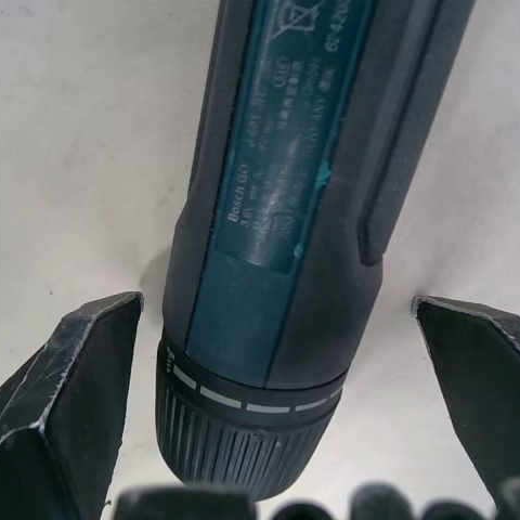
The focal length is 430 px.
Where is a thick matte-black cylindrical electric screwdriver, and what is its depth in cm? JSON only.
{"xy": [323, 92], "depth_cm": 6.0}
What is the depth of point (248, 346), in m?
0.077
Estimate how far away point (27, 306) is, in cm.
10.9
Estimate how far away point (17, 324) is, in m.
0.111
